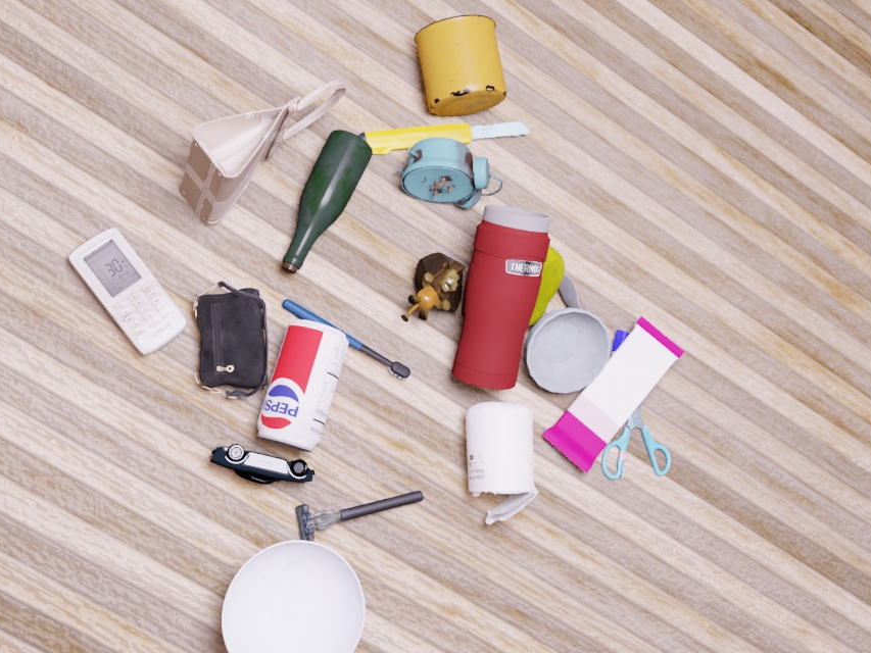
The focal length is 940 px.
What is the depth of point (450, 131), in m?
1.143
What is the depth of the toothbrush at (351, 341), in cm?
107.1
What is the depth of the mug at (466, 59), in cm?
114.1
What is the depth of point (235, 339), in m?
0.988
